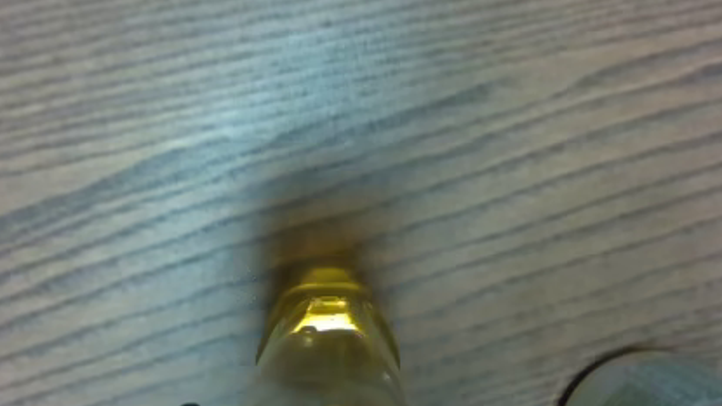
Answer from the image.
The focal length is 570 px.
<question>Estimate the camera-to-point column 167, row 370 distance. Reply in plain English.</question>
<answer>Somewhere near 0.191 meters.</answer>
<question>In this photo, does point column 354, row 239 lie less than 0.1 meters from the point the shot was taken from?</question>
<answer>no</answer>
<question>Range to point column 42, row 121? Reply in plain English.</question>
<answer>Depth: 0.184 meters.</answer>
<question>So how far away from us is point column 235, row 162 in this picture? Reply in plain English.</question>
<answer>The camera is 0.190 meters from point column 235, row 162.</answer>
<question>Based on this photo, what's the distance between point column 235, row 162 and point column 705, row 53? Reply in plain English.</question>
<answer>My estimate is 0.167 meters.</answer>
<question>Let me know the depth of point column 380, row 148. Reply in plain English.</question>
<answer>About 0.194 meters.</answer>
